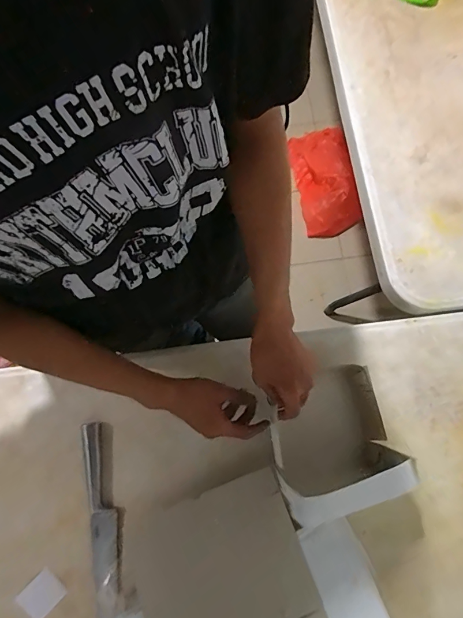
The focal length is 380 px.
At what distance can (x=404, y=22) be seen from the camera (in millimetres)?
813

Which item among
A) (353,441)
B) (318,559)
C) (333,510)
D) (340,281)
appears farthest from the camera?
(340,281)

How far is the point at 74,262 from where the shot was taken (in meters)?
0.32

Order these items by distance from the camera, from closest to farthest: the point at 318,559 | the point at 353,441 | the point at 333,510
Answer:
the point at 333,510, the point at 318,559, the point at 353,441

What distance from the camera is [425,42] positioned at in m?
0.81

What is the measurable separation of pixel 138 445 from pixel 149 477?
0.06 m

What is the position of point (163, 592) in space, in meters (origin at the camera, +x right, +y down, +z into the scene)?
(-0.098, 0.410, 0.555)

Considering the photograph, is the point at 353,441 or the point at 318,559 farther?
the point at 353,441

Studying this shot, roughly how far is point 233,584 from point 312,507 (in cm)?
19.9

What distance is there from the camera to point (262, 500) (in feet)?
2.07

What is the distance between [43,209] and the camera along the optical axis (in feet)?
0.85

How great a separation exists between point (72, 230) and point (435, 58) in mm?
895

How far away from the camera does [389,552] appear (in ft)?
1.95

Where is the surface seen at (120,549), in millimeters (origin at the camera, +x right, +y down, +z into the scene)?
(-169, 367, 585)

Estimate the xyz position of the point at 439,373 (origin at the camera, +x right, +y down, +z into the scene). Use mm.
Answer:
(355, 110, 656)

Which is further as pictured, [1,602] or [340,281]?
[340,281]

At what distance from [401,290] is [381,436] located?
25.0 centimetres

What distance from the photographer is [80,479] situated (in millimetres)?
613

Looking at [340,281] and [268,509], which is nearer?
[268,509]

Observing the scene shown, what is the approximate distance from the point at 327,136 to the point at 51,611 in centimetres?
144.1

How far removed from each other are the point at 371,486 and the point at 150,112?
498 millimetres

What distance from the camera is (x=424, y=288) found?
2.187 feet

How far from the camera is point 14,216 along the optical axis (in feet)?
0.86
